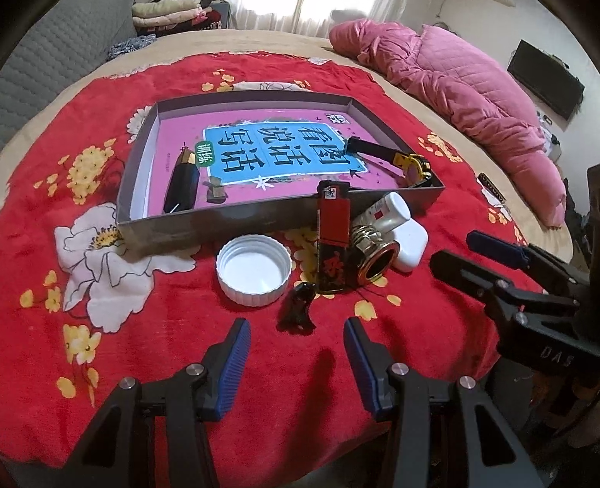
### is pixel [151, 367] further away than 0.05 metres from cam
yes

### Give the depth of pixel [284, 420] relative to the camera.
10.7 centimetres

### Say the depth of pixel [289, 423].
10.6 centimetres

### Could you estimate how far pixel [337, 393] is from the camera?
12.1 centimetres

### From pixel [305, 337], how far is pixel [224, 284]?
6.0 centimetres

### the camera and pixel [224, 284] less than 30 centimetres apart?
yes

